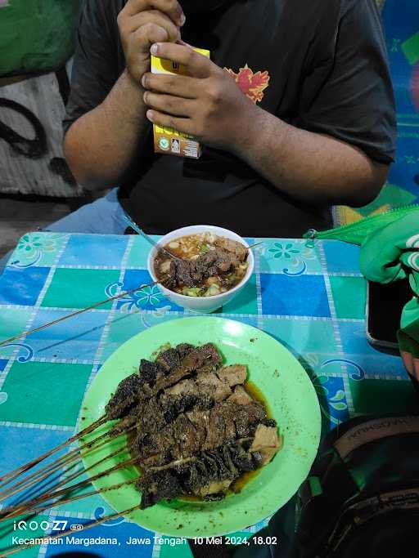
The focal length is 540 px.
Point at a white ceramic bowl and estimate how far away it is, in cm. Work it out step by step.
Pixel: (201, 301)
Edge pixels: (180, 229), (219, 307)
Apparent span = sqrt((219 - 180)**2 + (307 - 229)**2) = 87 px
True span ~ 10.5 cm
Distance = focal length * true span / apparent span = 540 * 10.5 / 87 = 65.2 cm
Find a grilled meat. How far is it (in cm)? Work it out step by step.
Pixel: (191, 423)
Edge pixels: (132, 374), (245, 470)
Apparent span = sqrt((245 - 132)**2 + (470 - 374)**2) = 148 px
True span ~ 15.6 cm
Distance = focal length * true span / apparent span = 540 * 15.6 / 148 = 56.9 cm
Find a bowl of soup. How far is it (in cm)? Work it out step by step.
Pixel: (201, 266)
Edge pixels: (148, 268), (254, 265)
Apparent span = sqrt((254 - 148)**2 + (268 - 265)**2) = 106 px
True span ~ 13.2 cm
Distance = focal length * true span / apparent span = 540 * 13.2 / 106 = 67.2 cm
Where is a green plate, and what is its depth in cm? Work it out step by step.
Pixel: (279, 400)
Edge pixels: (96, 487), (307, 377)
Apparent span = sqrt((307 - 96)**2 + (487 - 377)**2) = 238 px
True span ~ 24.9 cm
Distance = focal length * true span / apparent span = 540 * 24.9 / 238 = 56.5 cm
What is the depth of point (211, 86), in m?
0.656
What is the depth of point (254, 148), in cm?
74.6
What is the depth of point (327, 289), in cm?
70.2
